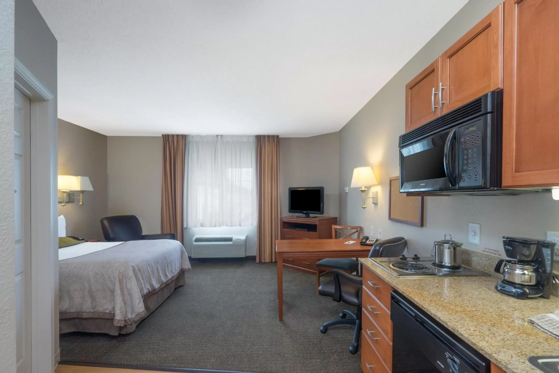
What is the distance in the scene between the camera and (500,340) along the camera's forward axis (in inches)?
32.1

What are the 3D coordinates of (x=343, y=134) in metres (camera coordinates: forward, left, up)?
(4.64, -1.11, 0.90)

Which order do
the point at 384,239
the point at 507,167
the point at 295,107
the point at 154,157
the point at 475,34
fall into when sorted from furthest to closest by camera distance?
1. the point at 154,157
2. the point at 295,107
3. the point at 384,239
4. the point at 475,34
5. the point at 507,167

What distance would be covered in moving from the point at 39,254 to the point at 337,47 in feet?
8.47

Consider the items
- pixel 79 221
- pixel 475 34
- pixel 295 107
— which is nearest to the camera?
pixel 475 34

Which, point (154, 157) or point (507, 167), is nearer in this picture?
point (507, 167)

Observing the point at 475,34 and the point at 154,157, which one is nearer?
the point at 475,34

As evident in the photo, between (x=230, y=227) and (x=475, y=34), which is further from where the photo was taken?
(x=230, y=227)

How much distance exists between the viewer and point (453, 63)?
1377 mm

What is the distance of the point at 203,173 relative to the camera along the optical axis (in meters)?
5.17

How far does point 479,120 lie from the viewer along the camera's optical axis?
1093mm

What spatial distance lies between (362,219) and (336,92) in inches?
67.5

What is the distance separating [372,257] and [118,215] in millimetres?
4534

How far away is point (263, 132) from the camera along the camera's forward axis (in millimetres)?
4895

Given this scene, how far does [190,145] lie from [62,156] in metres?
1.95

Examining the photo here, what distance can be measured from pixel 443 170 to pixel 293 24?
1.36m

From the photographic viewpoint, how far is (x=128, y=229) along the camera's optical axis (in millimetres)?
4441

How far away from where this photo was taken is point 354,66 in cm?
244

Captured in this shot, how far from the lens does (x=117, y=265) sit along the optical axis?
2.42 meters

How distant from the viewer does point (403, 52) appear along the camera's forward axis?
2.23 meters

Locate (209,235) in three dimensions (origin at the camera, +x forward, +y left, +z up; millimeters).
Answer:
(5230, 1368, -961)

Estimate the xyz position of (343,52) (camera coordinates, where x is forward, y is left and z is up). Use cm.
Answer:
(220, -53, 110)

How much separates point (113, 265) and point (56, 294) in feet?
1.62
